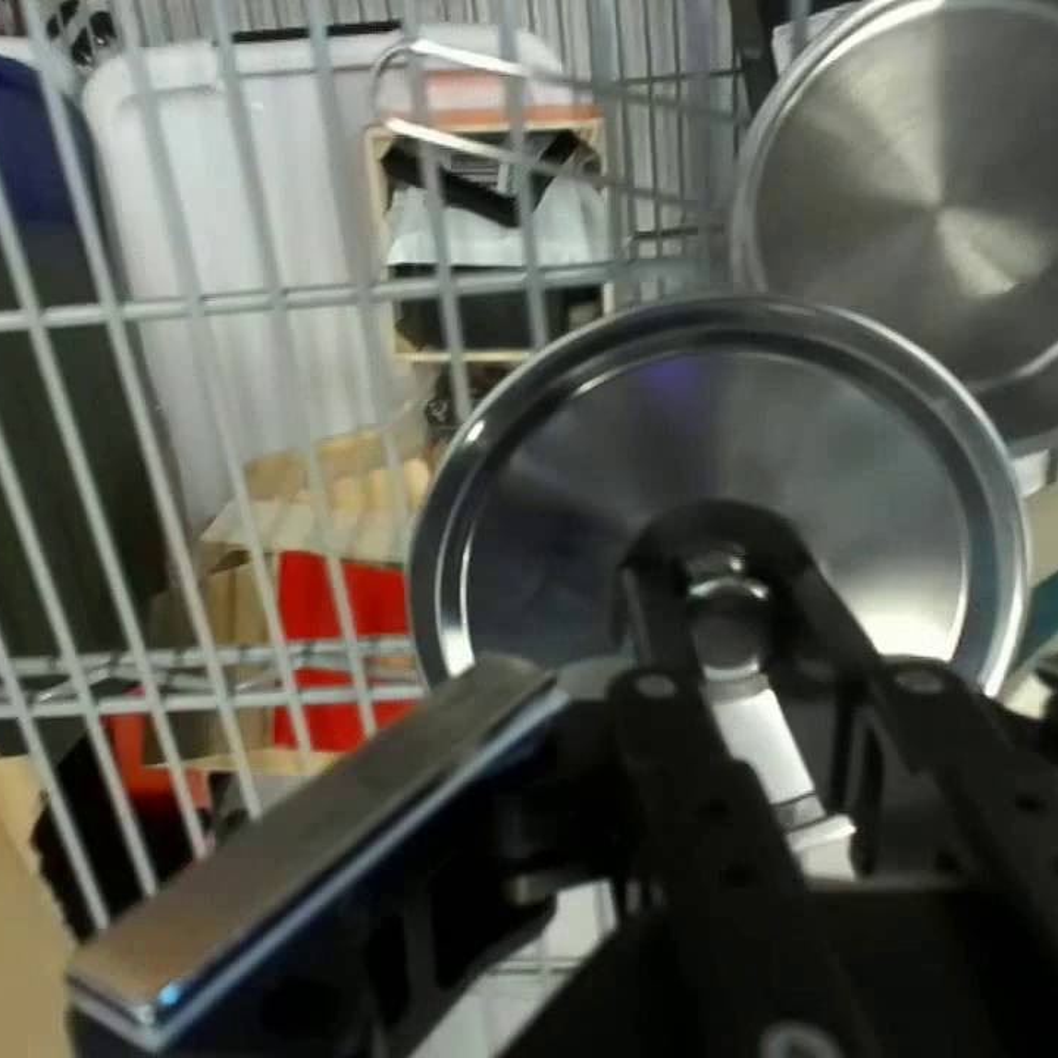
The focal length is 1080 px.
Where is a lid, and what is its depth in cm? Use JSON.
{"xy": [751, 398], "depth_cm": 19.4}
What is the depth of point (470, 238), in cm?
63.4
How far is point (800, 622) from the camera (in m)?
0.153
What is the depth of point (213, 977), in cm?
8.4
